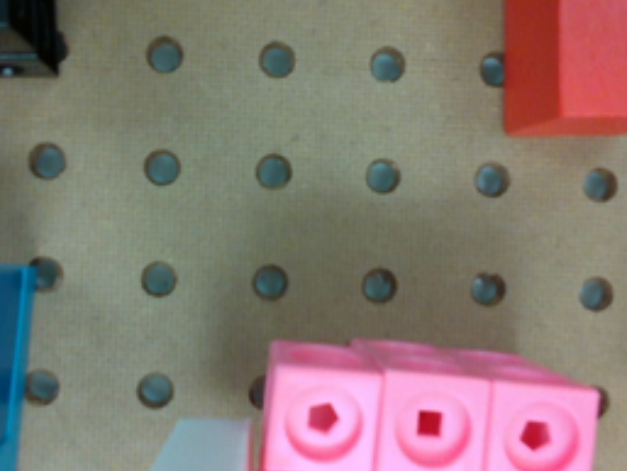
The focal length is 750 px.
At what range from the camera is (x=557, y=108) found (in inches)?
5.86

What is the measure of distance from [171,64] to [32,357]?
0.241ft

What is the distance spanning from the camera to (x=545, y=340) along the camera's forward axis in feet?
0.58

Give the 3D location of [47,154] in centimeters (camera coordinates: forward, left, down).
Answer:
(16.9, 6.0, -1.8)

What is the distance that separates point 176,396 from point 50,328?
0.03 metres

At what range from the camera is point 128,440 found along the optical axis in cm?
16.8

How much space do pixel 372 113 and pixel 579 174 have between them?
1.99 inches

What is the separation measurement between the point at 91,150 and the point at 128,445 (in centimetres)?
6.7

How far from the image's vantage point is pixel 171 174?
0.561 ft

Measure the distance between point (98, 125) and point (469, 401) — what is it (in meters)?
0.10

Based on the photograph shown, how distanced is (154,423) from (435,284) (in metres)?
0.07

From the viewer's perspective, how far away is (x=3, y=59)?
15.1 cm

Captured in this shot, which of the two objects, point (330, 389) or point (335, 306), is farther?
point (335, 306)

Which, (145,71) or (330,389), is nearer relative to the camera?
(330,389)

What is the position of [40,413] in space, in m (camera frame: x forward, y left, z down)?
(0.167, 0.061, 0.040)

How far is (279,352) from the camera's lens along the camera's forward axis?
14.1 cm

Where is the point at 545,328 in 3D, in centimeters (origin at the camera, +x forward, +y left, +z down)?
(17.7, -5.4, 2.2)

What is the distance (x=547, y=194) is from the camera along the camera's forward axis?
0.582 feet

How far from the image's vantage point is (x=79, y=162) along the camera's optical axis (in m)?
0.17

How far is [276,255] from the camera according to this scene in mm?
172

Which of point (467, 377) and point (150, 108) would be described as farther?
point (150, 108)
